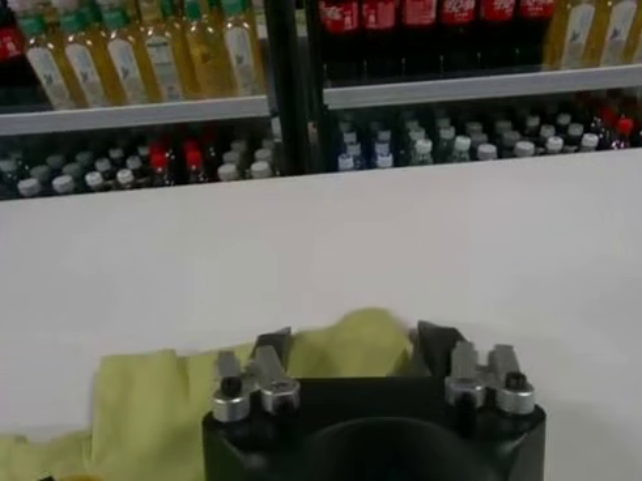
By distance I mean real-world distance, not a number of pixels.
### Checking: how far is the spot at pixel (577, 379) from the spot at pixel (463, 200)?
166 millimetres.

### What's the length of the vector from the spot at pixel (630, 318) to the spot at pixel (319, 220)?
207 millimetres.

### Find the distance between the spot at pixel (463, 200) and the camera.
332 millimetres.

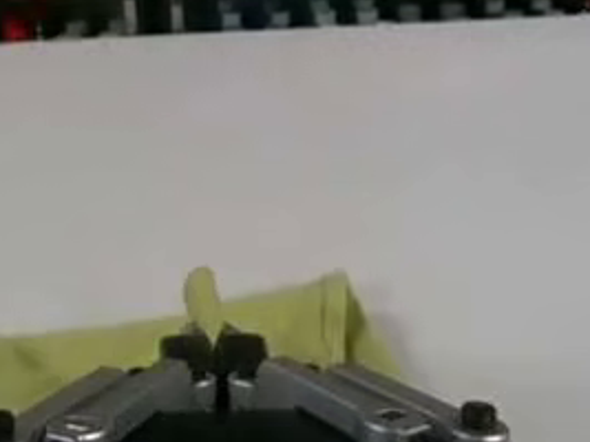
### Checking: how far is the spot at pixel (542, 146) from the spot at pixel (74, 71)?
318 millimetres.

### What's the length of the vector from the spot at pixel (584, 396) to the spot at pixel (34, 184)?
290 millimetres.

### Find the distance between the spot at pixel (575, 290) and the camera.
342 millimetres.

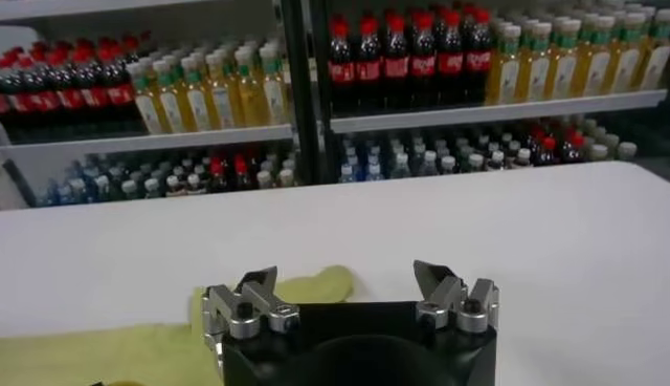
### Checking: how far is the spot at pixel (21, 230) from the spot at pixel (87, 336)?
273 millimetres.

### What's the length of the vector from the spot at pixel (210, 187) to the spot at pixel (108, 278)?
734 millimetres.

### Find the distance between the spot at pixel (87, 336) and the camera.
304 millimetres.

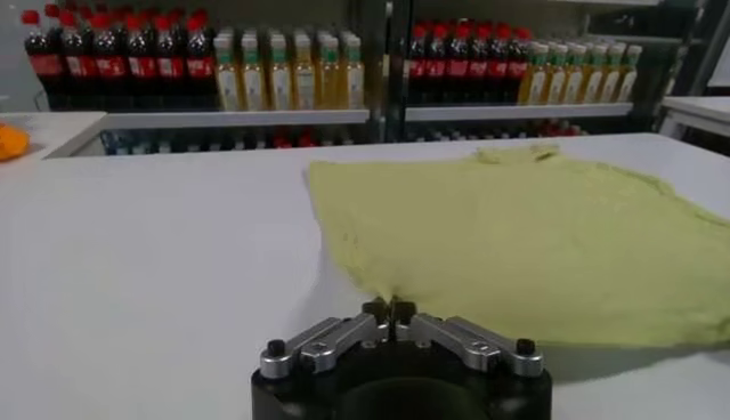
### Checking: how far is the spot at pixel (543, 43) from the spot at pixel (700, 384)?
1241 millimetres.

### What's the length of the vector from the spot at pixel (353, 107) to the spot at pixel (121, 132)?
754 millimetres.

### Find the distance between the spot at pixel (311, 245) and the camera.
404 millimetres.

